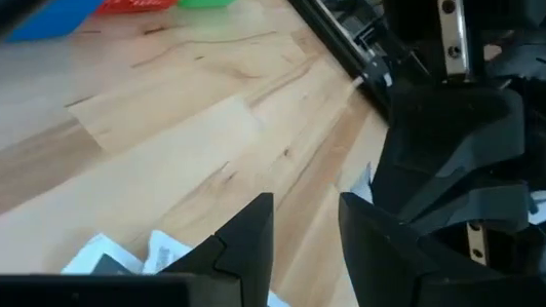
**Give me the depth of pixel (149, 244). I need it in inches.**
7.0 inches, roughly.

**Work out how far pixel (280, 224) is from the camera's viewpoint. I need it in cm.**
About 25.9 centimeters.

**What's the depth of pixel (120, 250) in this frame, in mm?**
It's 164 millimeters away.

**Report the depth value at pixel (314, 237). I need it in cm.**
Maybe 27.8 centimeters.

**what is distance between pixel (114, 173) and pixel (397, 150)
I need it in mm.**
approx 151 millimeters

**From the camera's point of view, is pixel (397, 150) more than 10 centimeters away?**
yes

